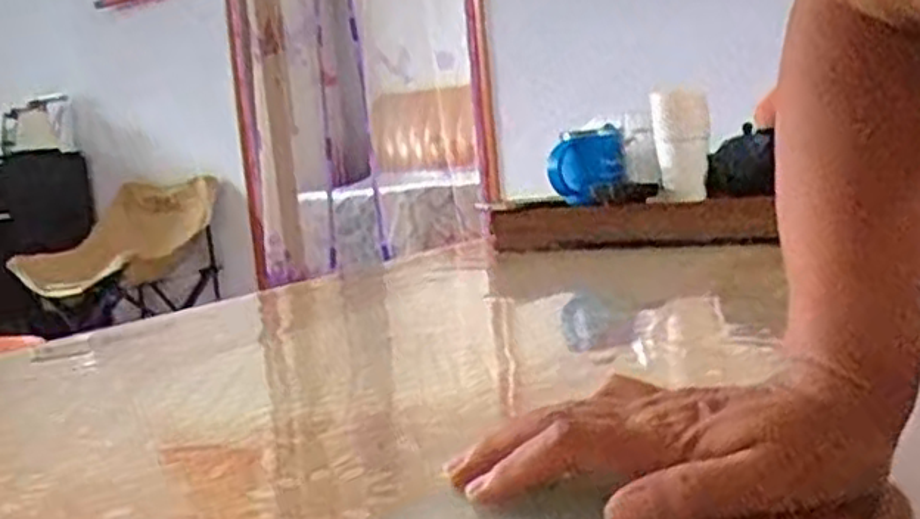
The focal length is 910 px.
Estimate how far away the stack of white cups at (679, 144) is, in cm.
119.2
